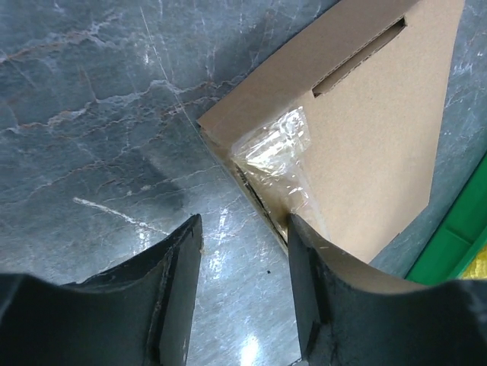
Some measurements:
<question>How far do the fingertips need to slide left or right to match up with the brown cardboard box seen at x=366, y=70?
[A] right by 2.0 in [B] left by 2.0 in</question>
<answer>A</answer>
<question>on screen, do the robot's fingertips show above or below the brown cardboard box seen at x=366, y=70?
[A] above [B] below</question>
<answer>B</answer>
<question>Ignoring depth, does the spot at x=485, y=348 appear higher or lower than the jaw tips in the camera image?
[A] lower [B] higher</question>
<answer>A</answer>
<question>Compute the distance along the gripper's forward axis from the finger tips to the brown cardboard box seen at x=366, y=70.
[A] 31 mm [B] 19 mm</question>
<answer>A</answer>
